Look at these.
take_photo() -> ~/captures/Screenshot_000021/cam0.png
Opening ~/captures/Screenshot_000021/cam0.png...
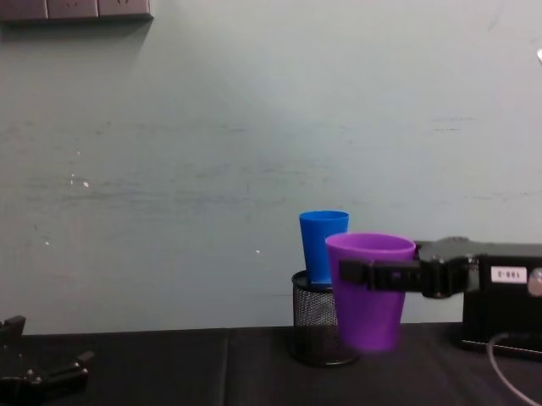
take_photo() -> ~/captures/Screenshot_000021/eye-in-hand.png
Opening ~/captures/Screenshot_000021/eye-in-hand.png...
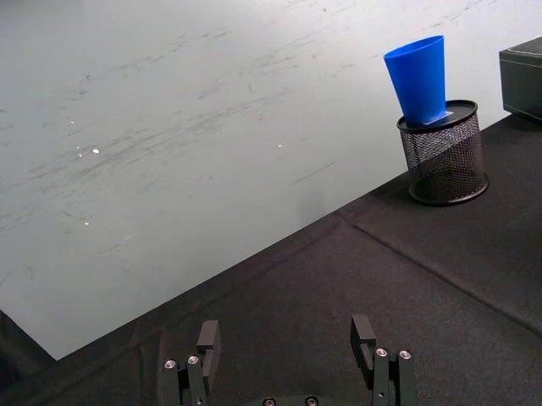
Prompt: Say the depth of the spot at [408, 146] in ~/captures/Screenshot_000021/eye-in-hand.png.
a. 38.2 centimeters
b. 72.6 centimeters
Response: a.

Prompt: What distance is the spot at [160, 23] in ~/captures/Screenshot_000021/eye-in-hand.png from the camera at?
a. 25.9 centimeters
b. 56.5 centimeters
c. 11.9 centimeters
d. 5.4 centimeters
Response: b.

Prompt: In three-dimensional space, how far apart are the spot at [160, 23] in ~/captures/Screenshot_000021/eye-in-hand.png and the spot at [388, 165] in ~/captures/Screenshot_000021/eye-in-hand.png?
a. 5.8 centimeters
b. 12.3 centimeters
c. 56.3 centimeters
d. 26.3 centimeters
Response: c.

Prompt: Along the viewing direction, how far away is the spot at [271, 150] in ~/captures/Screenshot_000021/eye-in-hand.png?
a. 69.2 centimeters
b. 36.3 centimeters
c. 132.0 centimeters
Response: a.

